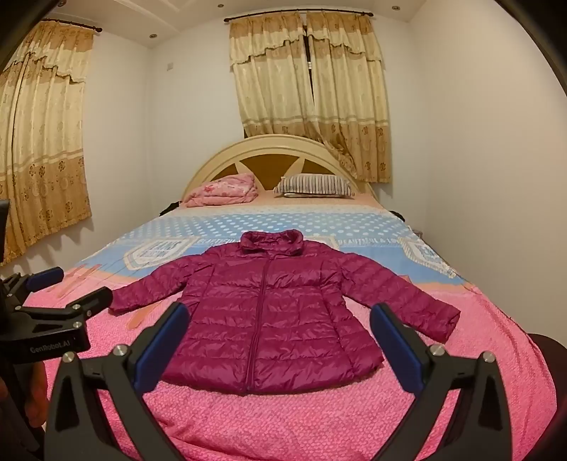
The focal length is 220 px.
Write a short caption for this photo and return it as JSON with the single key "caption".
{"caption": "A robotic gripper in front of a bed in a bright room with tall curtains"}

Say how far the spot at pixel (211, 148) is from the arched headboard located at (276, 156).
0.68m

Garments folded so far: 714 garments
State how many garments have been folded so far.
714 garments have been folded so far.

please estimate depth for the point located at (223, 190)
1.63m

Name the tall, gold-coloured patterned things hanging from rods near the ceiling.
They are curtains.

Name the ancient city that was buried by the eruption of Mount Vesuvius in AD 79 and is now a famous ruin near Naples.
That city is Pompeii.

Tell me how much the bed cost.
I can't tell what the bed cost from a photo.

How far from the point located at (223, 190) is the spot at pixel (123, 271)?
1.10m

